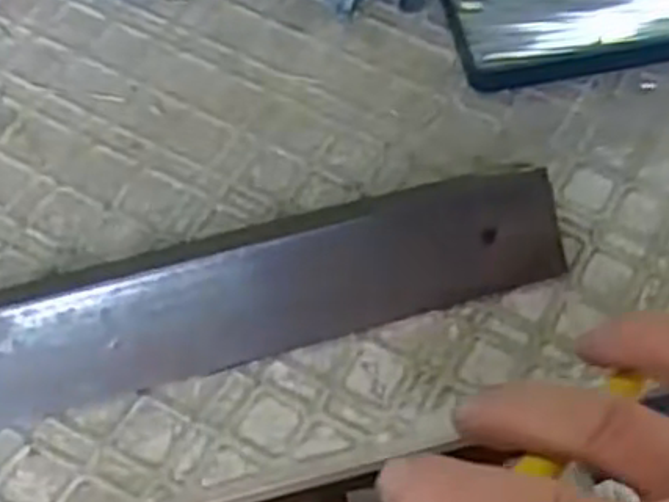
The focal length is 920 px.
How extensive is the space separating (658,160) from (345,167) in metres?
0.113

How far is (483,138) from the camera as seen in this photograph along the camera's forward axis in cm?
33.7

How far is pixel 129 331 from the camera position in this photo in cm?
28.7

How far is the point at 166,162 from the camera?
339mm

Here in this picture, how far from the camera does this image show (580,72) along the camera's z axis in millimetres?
350

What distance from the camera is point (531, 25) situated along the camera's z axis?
36.0 cm

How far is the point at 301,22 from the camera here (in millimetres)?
371

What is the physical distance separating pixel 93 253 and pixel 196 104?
70 millimetres

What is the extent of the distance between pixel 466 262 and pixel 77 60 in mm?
169

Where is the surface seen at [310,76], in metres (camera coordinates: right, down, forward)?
(-0.007, -0.064, 0.358)

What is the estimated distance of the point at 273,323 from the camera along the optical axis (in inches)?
11.61

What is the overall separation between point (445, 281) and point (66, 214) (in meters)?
0.133

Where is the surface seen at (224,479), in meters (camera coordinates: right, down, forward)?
(-0.033, 0.070, 0.277)

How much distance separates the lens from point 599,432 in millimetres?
206

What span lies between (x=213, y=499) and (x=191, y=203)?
0.107m

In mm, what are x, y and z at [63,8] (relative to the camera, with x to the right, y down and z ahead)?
(-102, -91, 380)

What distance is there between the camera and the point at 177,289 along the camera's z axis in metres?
0.287

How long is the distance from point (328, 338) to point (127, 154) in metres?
0.102
